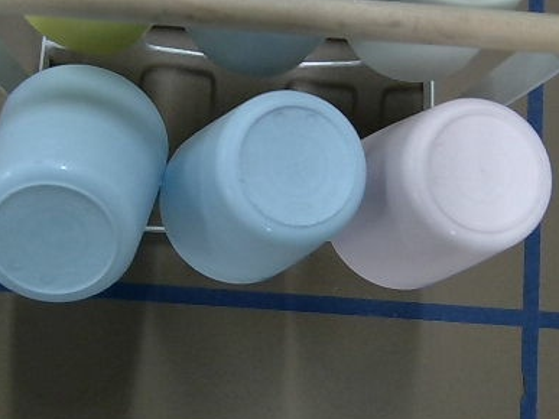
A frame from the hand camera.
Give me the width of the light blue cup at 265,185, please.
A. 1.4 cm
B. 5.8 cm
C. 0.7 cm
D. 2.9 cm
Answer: B. 5.8 cm
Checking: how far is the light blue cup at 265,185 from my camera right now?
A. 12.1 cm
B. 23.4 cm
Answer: B. 23.4 cm
